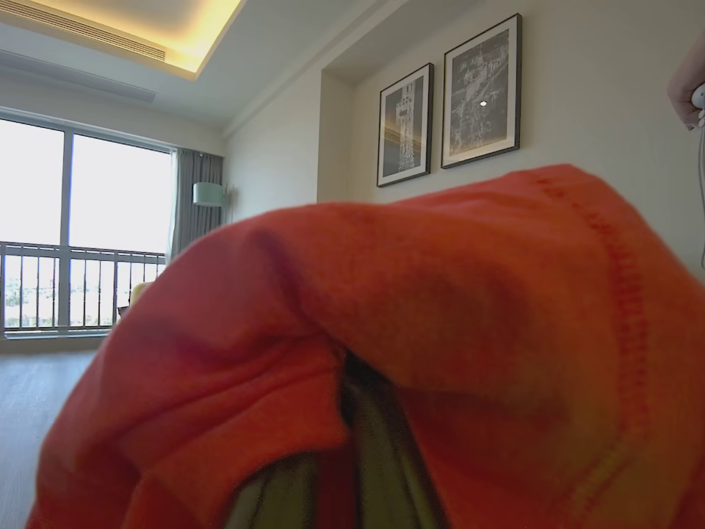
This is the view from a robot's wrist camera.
Find the distance between the spot at pixel 44,400 and the spot at pixel 124,170. [metres] Digits only. 2.12
How far is it from the spot at pixel 156,162 over to the spot at pixel 54,38, in metres? Digits only. 1.25
Could you estimate how far the spot at pixel 499,27 is from the camera, in metres? Digits only. 1.52
